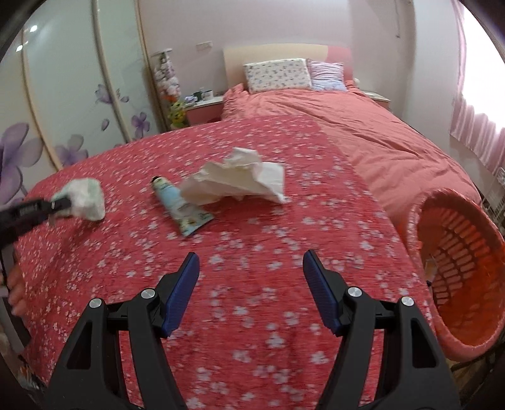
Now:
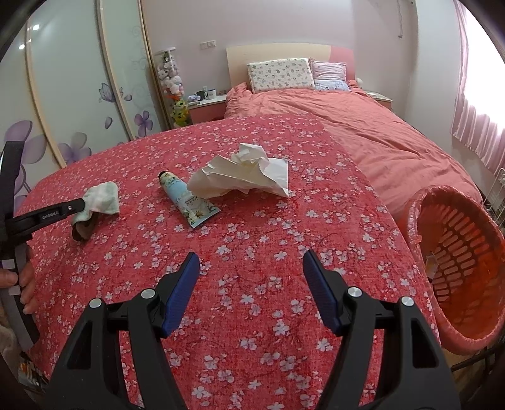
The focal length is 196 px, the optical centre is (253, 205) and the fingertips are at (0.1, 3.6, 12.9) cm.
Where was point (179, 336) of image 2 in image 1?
[172, 347]
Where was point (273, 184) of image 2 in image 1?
[266, 190]
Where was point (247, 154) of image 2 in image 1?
[241, 159]
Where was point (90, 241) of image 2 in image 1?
[84, 247]
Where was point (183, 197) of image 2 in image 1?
[176, 204]
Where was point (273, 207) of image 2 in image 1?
[268, 213]
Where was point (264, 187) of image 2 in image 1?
[257, 193]
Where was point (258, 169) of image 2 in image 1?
[251, 175]
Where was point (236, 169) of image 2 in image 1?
[229, 174]
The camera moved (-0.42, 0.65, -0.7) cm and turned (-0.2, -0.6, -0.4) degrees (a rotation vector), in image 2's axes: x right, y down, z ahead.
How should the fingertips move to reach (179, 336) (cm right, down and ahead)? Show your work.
Same point in image 1: (172, 347)
Lens distortion: too large to triangulate
Depth ≈ 12.0 cm
Right of the camera ≈ -5.8 cm
Down from the camera ≈ 10.3 cm
Offset = (right, down, depth) − fingertips = (-5.8, 10.3, 12.0) − (0.1, 3.6, 12.9) = (-5.9, 6.7, -0.9) cm
Between the fingers? no
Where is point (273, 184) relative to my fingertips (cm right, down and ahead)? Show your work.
Same point in image 1: (266, 190)
Lens distortion: small
Corrected for the turn = (266, 190) rotated by (0.2, 0.6, 0.4) degrees = (268, 189)
Disparity in x = 268 − 273 = -5 px, too small to triangulate
Depth ≈ 19.6 cm
Right of the camera = (x − centre x) × depth / focal length = (273 − 253) × 19.6 / 196 = 2.0 cm
Down from the camera = (y − centre y) × depth / focal length = (184 − 205) × 19.6 / 196 = -2.1 cm
Offset = (right, down, depth) − fingertips = (2.0, -2.1, 19.6) − (0.1, 3.6, 12.9) = (1.9, -5.7, 6.7) cm
Between the fingers? no
